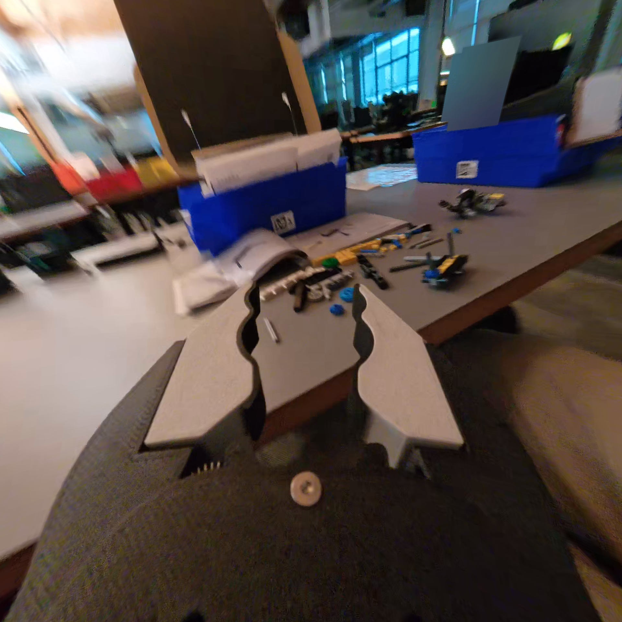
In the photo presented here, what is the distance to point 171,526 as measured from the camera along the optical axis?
4.5cm

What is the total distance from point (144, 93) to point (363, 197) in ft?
1.57

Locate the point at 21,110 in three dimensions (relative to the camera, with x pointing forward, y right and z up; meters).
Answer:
(4.219, -4.675, 3.240)

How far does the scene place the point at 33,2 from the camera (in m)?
3.76

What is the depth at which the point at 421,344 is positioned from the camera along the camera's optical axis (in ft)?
0.30

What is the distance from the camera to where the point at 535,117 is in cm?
39.8

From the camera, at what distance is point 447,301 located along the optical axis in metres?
0.24

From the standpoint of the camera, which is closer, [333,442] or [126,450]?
[126,450]

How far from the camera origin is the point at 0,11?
12.456ft

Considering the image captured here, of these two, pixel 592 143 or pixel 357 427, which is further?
pixel 592 143

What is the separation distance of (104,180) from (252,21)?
1.44 m

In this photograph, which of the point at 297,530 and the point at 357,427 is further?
the point at 357,427

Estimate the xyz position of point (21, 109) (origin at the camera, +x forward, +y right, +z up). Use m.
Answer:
(4.214, -4.669, 3.257)

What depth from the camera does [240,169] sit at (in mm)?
387

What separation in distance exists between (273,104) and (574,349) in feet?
2.16

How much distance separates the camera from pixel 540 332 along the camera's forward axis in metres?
1.07

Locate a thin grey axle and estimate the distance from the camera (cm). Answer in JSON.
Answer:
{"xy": [271, 329], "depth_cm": 25.1}

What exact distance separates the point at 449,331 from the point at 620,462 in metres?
0.15
